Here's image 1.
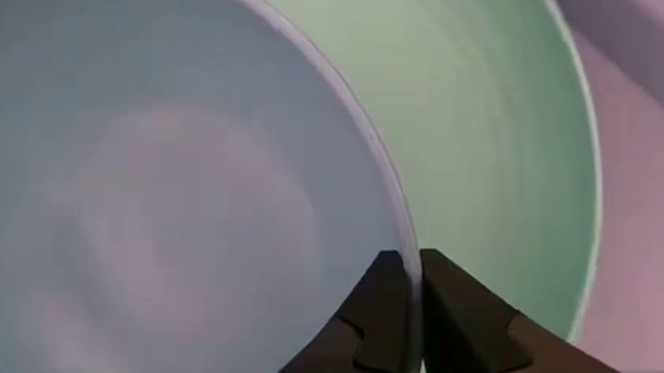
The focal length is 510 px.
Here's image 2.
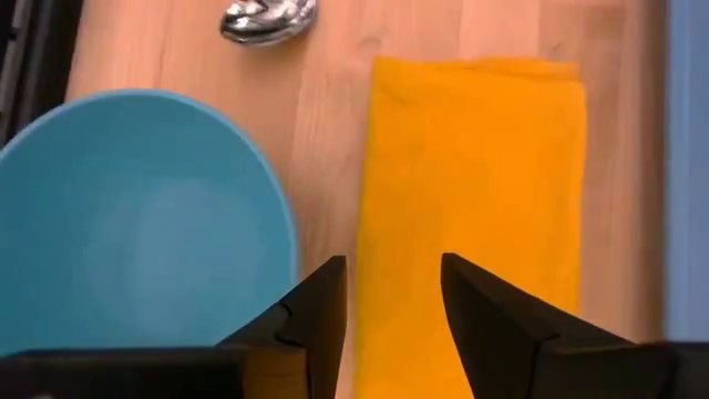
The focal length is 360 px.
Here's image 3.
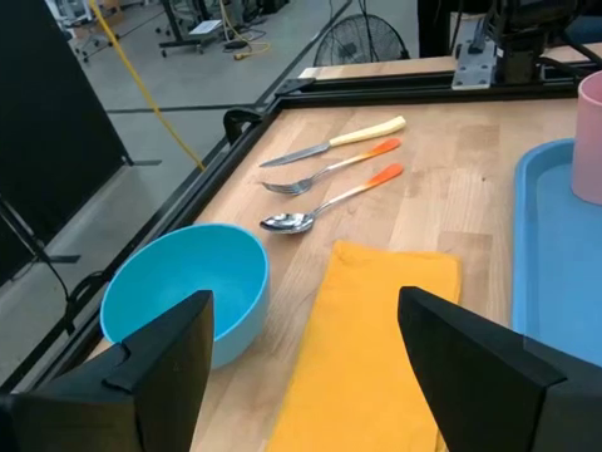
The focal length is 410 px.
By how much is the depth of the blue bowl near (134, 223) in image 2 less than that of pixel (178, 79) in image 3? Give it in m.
3.358 meters
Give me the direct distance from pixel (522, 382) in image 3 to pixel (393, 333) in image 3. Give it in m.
0.285 meters
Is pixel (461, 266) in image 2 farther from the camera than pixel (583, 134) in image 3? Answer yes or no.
no
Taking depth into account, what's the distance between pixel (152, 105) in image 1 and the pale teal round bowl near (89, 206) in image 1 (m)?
0.033 meters
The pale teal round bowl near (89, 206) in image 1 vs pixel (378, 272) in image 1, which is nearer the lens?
pixel (378, 272) in image 1
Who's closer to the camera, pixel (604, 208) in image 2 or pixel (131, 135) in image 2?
pixel (131, 135) in image 2
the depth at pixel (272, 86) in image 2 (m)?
0.222 meters
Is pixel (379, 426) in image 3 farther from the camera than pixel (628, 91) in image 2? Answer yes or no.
yes
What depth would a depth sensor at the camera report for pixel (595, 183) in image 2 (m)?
0.198 meters
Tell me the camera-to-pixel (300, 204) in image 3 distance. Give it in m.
0.514 meters
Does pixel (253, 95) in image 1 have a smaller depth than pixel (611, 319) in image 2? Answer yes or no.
yes
